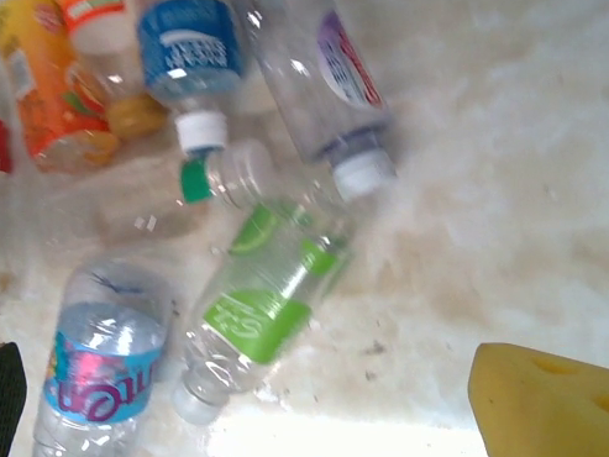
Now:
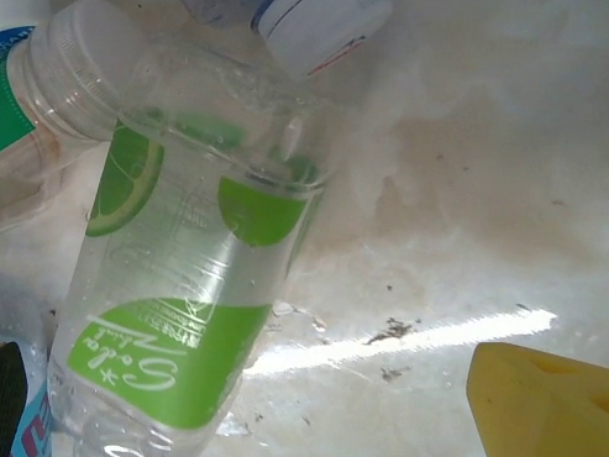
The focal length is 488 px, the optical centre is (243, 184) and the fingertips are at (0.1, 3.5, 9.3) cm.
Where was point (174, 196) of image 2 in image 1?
[280, 243]
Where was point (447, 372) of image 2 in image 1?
[404, 381]
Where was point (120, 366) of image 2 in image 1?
[231, 321]
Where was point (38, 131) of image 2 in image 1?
[212, 197]
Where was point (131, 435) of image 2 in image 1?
[226, 359]
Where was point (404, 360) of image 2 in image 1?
[380, 369]
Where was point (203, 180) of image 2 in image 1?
[294, 238]
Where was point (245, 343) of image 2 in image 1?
[296, 326]
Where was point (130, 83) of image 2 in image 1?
[266, 186]
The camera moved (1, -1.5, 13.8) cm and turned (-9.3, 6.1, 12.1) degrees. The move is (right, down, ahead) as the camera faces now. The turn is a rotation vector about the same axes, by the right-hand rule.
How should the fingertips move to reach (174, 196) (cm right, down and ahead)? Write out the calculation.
In image 1: (280, 243)
Lens distortion: small
With the camera's turn undone = (280, 243) rotated by (9.3, -6.1, -12.1) degrees = (231, 160)
Parallax in x = 231 - 174 = 57 px
Pixels from centre = 231 - 243 = -12 px
Depth = (focal length × move right - pixels from centre × move ahead) / parallax = (488 × 1 - (-12) × 13.8) / 57 = (488 - (-165.6)) / 57 = 653.6 / 57 = 11.5 cm
Right of the camera = (x - centre x) × depth / focal length = (174 - 243) × 11.5 / 488 = -1.6 cm
Down from the camera = (y - centre y) × depth / focal length = (196 - 184) × 11.5 / 488 = 0.3 cm
Offset = (right, down, depth) - fingertips = (-1.6, 0.3, 11.5) - (0.1, 3.5, 9.3) = (-1.7, -3.2, 2.2) cm
Between the fingers? no
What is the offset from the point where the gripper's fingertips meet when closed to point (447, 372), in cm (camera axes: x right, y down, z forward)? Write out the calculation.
In image 1: (404, 381)
Lens distortion: small
With the camera's turn undone = (404, 381) rotated by (9.3, -6.1, -12.1) degrees = (369, 260)
Parallax in y = 260 - 372 = -112 px
Pixels from centre = 260 - 184 = 76 px
Depth = (focal length × move down - pixels from centre × move ahead) / parallax = (488 × (-1.5) - 76 × 13.8) / (-112) = (-732 - 1048.8) / (-112) = -1780.8 / (-112) = 15.9 cm
Right of the camera = (x - centre x) × depth / focal length = (447 - 243) × 15.9 / 488 = 6.6 cm
Down from the camera = (y - centre y) × depth / focal length = (372 - 184) × 15.9 / 488 = 6.1 cm
Offset = (right, down, depth) - fingertips = (6.6, 6.1, 15.9) - (0.1, 3.5, 9.3) = (6.5, 2.6, 6.6) cm
Between the fingers? no
